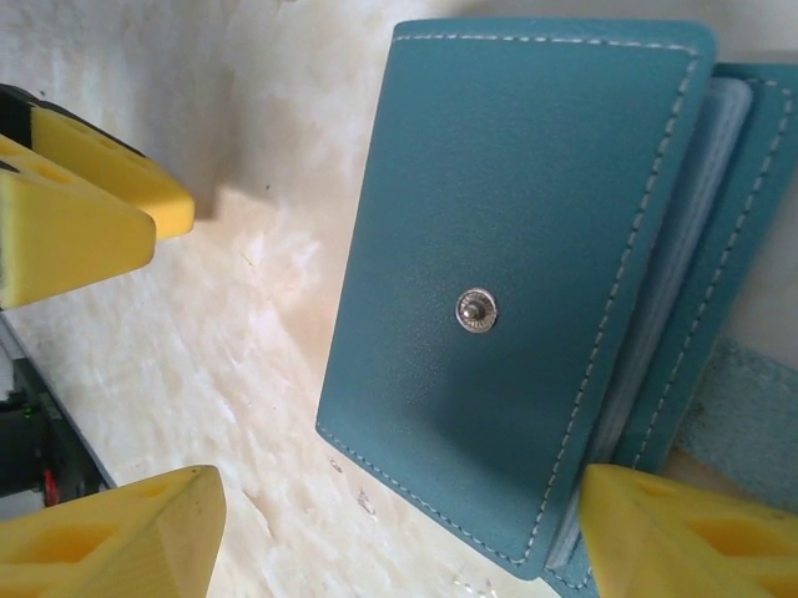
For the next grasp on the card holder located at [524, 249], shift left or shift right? right
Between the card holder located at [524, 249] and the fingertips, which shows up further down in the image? the fingertips
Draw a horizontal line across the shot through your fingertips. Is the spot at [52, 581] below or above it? below
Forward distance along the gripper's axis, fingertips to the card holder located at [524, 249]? around 1.5 centimetres
